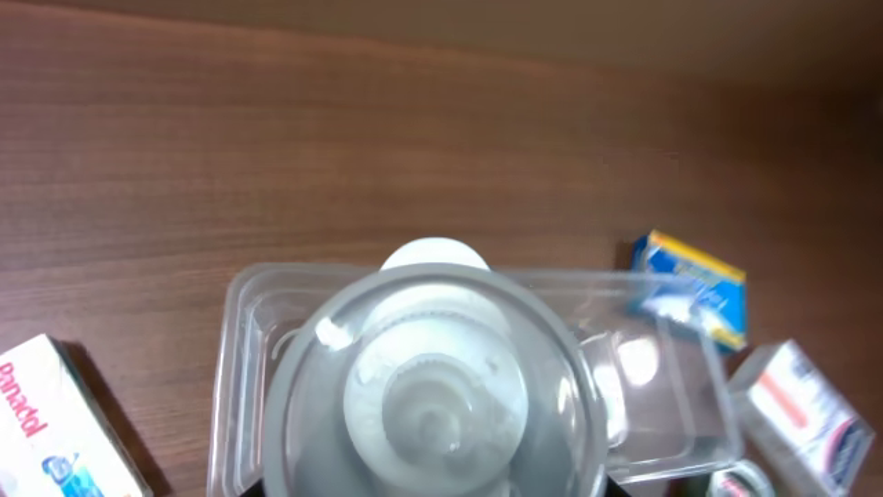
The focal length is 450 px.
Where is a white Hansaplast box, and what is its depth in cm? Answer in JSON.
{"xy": [810, 435], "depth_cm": 38.3}
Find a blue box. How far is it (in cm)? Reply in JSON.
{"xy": [719, 291], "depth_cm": 43.2}
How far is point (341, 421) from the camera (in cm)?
7.3
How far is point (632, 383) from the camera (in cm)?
39.2
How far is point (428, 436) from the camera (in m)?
0.070
